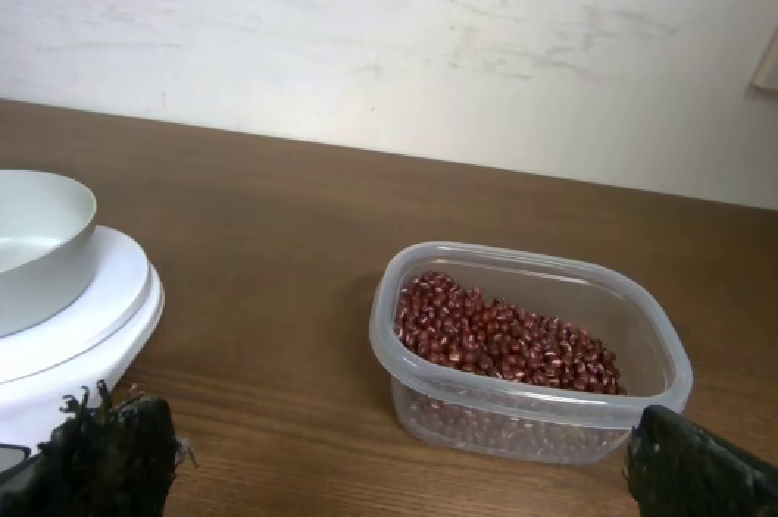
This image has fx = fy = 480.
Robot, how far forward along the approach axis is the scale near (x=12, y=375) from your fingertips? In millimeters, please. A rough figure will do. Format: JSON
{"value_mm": 116}
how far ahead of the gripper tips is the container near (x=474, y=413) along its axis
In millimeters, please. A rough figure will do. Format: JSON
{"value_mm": 105}
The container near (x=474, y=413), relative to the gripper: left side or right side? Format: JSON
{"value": "right"}
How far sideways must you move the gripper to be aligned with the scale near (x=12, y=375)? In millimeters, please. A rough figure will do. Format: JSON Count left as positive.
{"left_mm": 199}
